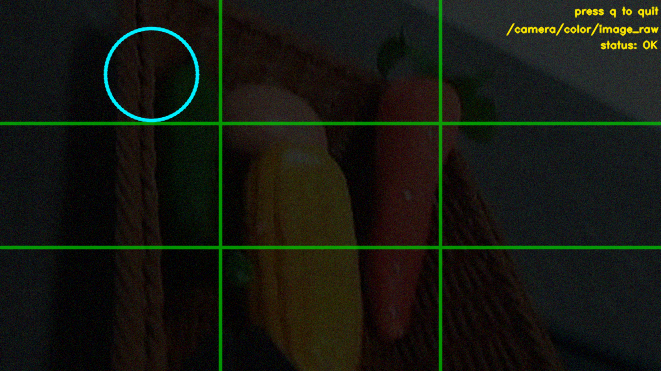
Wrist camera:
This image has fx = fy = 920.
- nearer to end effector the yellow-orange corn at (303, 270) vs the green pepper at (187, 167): The yellow-orange corn.
